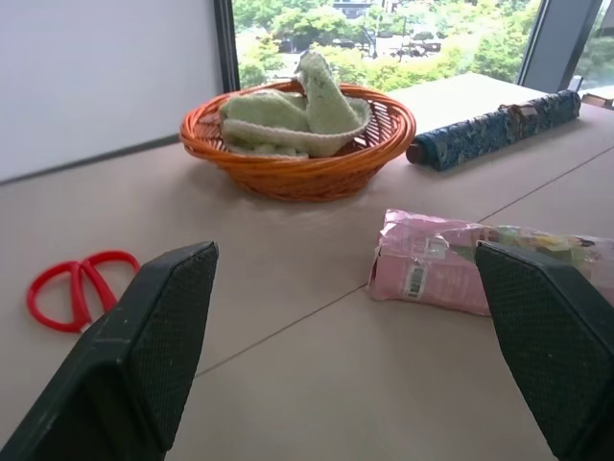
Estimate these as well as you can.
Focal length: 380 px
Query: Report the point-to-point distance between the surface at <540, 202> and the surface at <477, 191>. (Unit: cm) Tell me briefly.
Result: They're about 6.4 centimeters apart.
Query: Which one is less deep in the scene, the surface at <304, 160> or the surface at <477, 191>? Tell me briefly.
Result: The surface at <304, 160> is in front.
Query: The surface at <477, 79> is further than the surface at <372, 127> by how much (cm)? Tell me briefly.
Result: Depth difference is 29.4 centimeters.
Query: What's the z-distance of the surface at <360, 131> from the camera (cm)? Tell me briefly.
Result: The depth is 45.6 centimeters.
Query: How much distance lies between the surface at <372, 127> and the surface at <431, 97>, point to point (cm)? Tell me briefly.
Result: About 26.7 centimeters apart.
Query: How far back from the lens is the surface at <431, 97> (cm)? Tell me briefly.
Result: The camera is 68.4 centimeters from the surface at <431, 97>.
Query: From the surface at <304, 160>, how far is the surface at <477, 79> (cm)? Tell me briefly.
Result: They're about 60.4 centimeters apart.
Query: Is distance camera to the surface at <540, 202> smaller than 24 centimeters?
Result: nope
